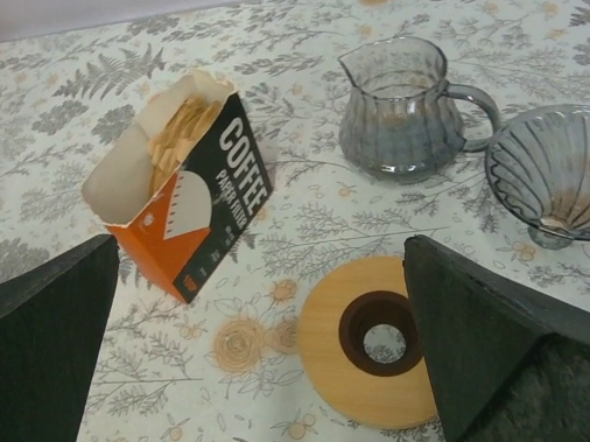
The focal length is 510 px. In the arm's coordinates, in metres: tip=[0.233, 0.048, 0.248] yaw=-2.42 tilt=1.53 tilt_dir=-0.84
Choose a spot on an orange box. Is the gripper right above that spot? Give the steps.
Orange box: at (176, 227)
Where the gripper would land: (350, 423)
Error right in the picture ≈ -0.106 m
Error up in the picture ≈ 0.125 m
Picture right, in the arm's axes = (cos(yaw), sin(yaw)) = (cos(-2.42), sin(-2.42)) = (-0.751, -0.661)
Picture up, in the arm's axes = (-sin(yaw), cos(yaw)) = (0.661, -0.751)
Move = error right × picture right + error up × picture up = -0.106 × (-0.751, -0.661) + 0.125 × (0.661, -0.751) = (0.162, -0.024) m
New position = tip + move = (0.233, 0.048) + (0.162, -0.024) = (0.395, 0.024) m
Distance to move = √(0.162² + (-0.024)²) = 0.164 m
Lined up (within 0.02 m)? 0.164 ≥ 0.02, so no
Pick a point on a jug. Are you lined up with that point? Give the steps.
Jug: at (404, 140)
Where the gripper would land: (350, 423)
Error right in the picture ≈ 0.069 m
Error up in the picture ≈ 0.200 m
Picture right, in the arm's axes = (cos(yaw), sin(yaw)) = (cos(-2.42), sin(-2.42)) = (-0.751, -0.661)
Picture up, in the arm's axes = (-sin(yaw), cos(yaw)) = (0.661, -0.751)
Move = error right × picture right + error up × picture up = 0.069 × (-0.751, -0.661) + 0.200 × (0.661, -0.751) = (0.080, -0.196) m
New position = tip + move = (0.233, 0.048) + (0.080, -0.196) = (0.313, -0.148) m
Distance to move = √(0.080² + (-0.196)²) = 0.212 m
Lined up (within 0.02 m)? 0.212 ≥ 0.02, so no
